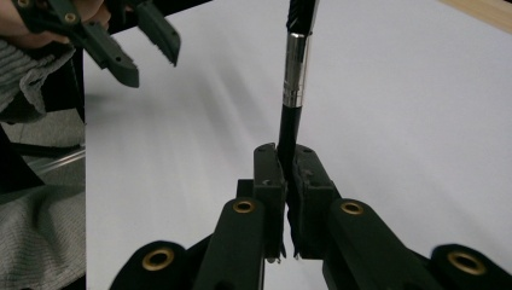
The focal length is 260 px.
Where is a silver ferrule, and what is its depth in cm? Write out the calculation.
Location: (297, 44)
Edge pixels: (292, 107), (298, 35)
Size in pixels = √((298 − 292)² + (107 − 35)²) = 72 px
Actual size ≈ 2.1 cm
Depth = focal length × actual size ÷ size in pixels = 260 × 2.1 ÷ 72 = 7.6 cm
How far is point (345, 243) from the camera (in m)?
0.060
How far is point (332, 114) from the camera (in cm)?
26.9
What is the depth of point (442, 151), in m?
0.225
